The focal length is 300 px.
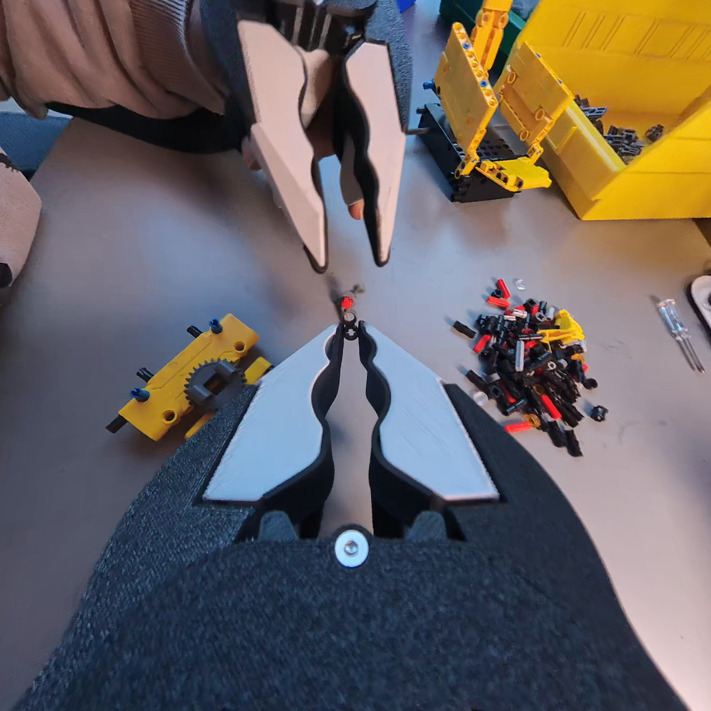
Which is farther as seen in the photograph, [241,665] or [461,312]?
[461,312]

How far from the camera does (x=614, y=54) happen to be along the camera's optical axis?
0.321 meters

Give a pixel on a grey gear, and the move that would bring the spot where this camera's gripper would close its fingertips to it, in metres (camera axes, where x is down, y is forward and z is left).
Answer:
[200,390], offset (0.031, -0.013, 0.073)

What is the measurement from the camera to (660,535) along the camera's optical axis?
0.547ft

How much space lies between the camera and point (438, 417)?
83 mm

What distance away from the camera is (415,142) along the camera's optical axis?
0.968ft

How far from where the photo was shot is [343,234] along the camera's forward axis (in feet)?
0.759

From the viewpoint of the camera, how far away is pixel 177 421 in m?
0.150

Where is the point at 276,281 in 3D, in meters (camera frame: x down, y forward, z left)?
(-0.051, 0.205, 0.054)

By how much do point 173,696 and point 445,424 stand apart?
68 mm

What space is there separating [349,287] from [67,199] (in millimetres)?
208

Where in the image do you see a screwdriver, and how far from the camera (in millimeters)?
(681, 334), 227 millimeters

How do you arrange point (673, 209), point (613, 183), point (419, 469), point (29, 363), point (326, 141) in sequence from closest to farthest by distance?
point (419, 469) < point (29, 363) < point (326, 141) < point (613, 183) < point (673, 209)

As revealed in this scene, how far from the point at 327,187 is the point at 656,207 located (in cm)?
29.8

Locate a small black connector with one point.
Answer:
(349, 333)

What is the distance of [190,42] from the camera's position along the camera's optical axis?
0.187m

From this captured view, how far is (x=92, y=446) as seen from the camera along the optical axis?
0.149 m

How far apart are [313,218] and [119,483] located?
0.513 feet

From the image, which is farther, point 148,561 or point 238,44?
point 238,44

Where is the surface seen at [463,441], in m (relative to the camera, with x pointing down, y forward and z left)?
(0.022, 0.076, -0.028)
